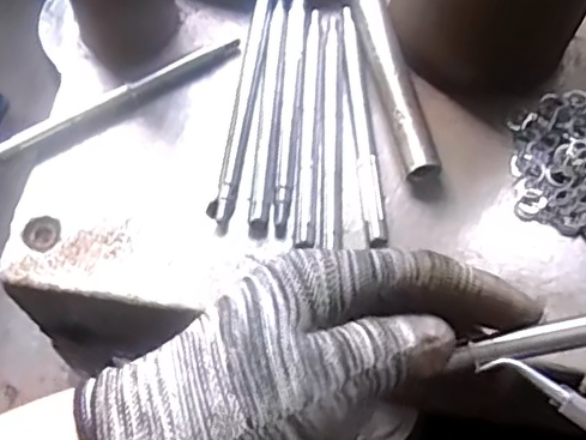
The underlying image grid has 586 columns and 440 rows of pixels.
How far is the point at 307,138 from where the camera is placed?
0.416 meters

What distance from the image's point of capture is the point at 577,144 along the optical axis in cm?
41.5

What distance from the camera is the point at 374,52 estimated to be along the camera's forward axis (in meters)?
0.437

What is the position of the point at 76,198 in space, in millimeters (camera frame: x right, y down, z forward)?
(-126, -13, 403)

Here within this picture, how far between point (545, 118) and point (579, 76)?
0.042 metres

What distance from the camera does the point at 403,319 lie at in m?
0.258

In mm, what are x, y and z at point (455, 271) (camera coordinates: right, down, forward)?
(60, 19, 265)

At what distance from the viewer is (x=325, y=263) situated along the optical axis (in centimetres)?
25.6

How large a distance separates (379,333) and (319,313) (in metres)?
0.022

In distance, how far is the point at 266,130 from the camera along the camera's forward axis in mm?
417

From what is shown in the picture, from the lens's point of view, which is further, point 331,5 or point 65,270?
point 331,5

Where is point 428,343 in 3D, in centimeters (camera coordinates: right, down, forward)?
(4.8, 4.4, 25.4)

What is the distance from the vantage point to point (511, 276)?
15.54 inches

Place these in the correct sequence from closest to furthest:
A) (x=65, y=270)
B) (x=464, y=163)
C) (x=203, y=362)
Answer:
(x=203, y=362), (x=65, y=270), (x=464, y=163)

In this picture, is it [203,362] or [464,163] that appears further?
[464,163]

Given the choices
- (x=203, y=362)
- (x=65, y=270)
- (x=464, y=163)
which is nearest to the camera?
(x=203, y=362)

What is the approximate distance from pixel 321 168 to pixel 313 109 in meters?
0.040

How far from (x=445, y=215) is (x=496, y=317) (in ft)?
0.484

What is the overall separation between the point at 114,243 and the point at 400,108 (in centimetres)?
18.2

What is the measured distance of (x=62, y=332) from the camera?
443 millimetres

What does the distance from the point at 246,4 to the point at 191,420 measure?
308 mm

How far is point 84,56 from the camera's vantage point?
1.499 feet

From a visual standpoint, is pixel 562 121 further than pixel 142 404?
Yes
